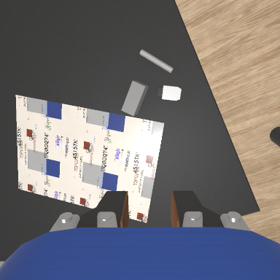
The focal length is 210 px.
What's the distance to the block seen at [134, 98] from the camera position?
About 0.344 meters
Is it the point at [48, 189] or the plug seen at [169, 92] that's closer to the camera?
The plug seen at [169, 92]
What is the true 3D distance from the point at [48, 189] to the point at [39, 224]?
About 0.099 meters
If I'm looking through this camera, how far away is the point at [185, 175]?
About 0.387 meters
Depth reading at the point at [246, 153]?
About 1.093 meters
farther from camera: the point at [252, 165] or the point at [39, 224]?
The point at [252, 165]
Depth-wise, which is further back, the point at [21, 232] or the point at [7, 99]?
The point at [21, 232]
